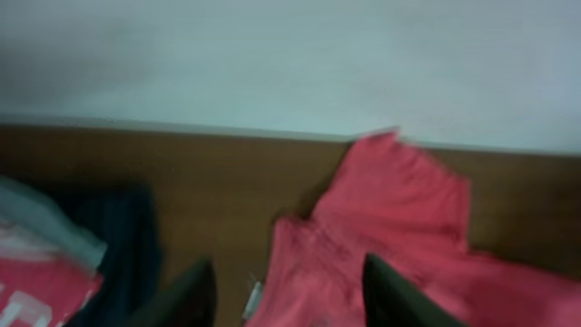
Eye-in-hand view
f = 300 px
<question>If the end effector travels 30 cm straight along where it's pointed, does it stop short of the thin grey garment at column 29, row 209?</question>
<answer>no</answer>
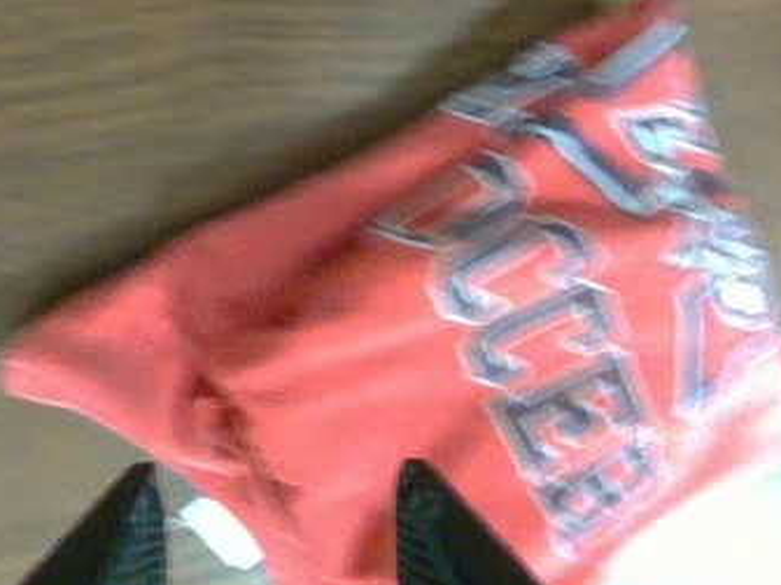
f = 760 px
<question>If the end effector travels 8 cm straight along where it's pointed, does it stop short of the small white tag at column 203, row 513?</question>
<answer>yes</answer>
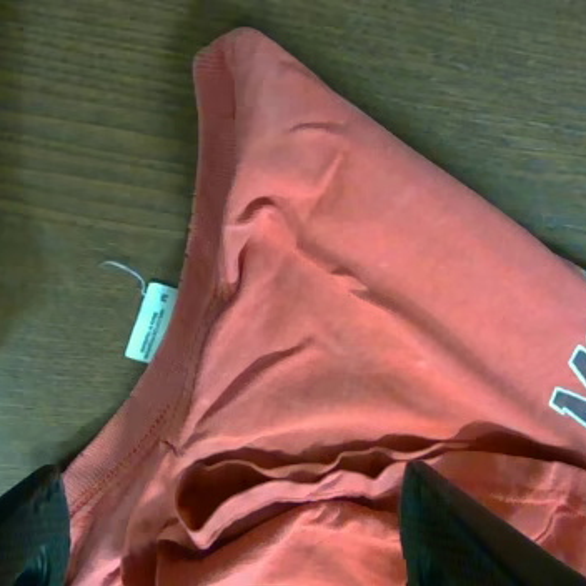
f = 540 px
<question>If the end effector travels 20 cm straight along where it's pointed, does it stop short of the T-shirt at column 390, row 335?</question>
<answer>no</answer>
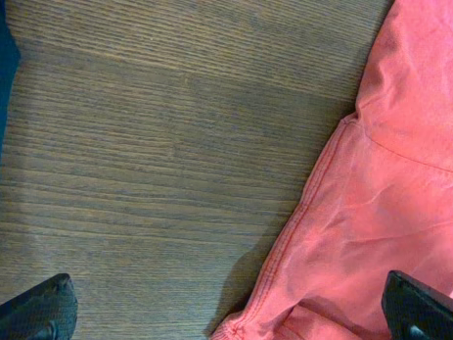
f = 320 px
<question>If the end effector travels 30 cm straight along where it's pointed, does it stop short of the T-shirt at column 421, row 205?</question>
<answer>no</answer>
